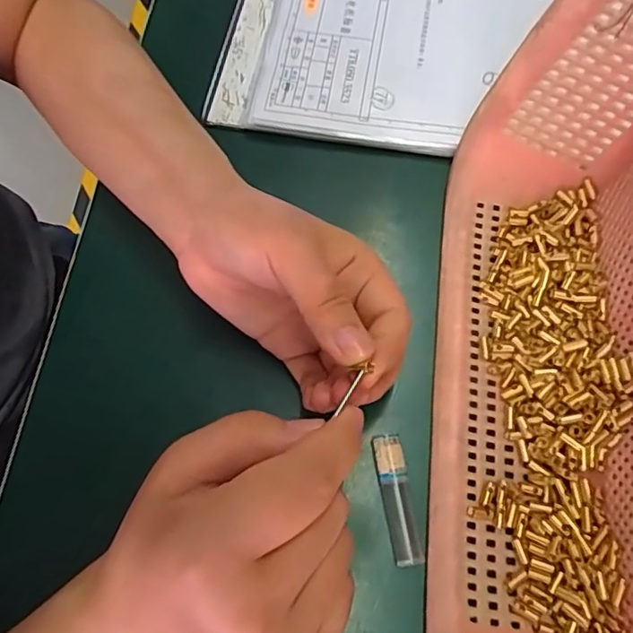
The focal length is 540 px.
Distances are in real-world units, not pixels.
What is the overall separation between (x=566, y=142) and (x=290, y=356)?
178 mm

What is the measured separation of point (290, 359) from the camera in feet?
0.85

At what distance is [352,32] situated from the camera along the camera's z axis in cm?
33.9

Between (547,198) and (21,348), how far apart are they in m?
0.32

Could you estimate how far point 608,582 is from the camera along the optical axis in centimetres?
21.7

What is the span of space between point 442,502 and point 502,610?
0.05m

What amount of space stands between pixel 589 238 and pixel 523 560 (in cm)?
15.9

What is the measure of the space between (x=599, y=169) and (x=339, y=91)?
152 millimetres

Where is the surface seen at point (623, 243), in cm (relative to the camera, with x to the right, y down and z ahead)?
(14.5, -3.4, 25.3)

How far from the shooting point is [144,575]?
0.499ft

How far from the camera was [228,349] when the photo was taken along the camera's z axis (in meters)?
0.29

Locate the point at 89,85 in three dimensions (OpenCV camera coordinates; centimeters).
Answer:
(-11.5, -11.7, 27.2)

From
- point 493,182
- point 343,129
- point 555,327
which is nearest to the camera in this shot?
point 555,327

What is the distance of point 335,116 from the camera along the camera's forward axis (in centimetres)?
31.5

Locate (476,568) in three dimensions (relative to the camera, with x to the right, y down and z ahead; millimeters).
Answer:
(68, 107, 228)

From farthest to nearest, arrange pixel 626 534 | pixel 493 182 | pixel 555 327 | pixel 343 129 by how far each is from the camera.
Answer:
pixel 343 129, pixel 493 182, pixel 555 327, pixel 626 534

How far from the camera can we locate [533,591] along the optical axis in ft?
0.73

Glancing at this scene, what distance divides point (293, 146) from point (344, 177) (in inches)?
1.40

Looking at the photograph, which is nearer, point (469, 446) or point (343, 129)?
point (469, 446)

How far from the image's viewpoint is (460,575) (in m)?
0.23

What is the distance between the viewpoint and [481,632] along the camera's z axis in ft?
0.71

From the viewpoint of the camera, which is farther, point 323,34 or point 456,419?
point 323,34

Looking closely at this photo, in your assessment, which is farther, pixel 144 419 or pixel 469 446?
pixel 144 419
